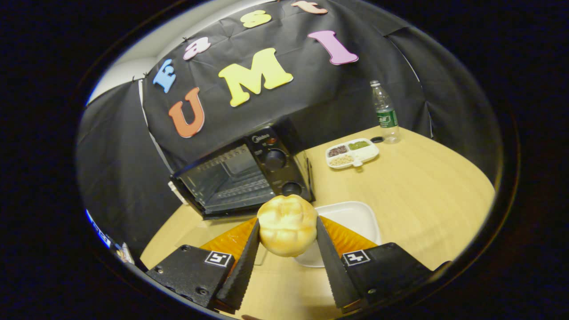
> how far away is the black electric oven at (242,175) from the camera in this shot
Report lengths in inches.
Around 20.3 inches.
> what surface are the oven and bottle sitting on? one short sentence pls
They are on a light wood-look tabletop.
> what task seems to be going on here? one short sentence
The gripper is moving a bread bun, probably between the oven and the plate.
> From the viewpoint of this shot, is the round golden bun at (286,224) under 7 inches away? (Y/N)
Y.
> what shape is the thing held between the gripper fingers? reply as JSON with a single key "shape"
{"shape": "round"}
